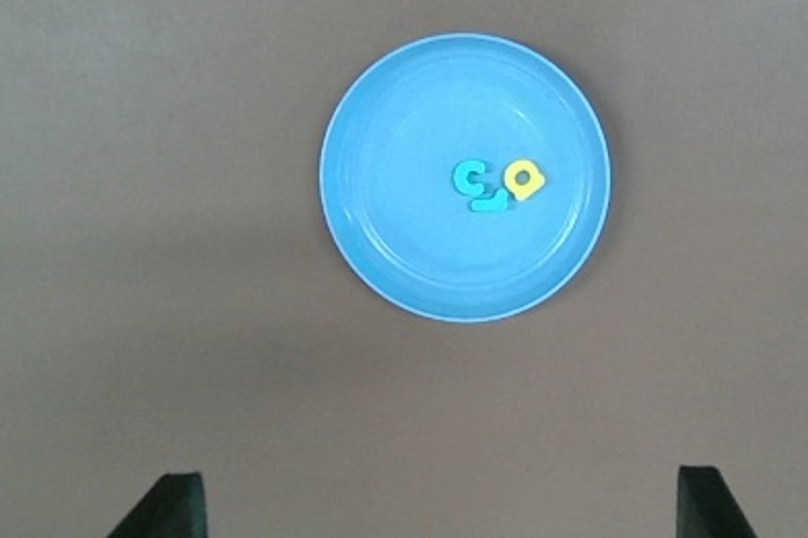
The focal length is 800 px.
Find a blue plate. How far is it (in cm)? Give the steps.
Location: (446, 137)
Edge pixels: (320, 178), (609, 178)
Apparent size = 609 - 320 = 289 px
True size ≈ 19.6 cm
Depth = focal length × true size / apparent size = 800 × 19.6 / 289 = 54.3 cm
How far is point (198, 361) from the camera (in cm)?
58.9
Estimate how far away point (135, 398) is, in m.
0.595
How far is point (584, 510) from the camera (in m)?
0.593
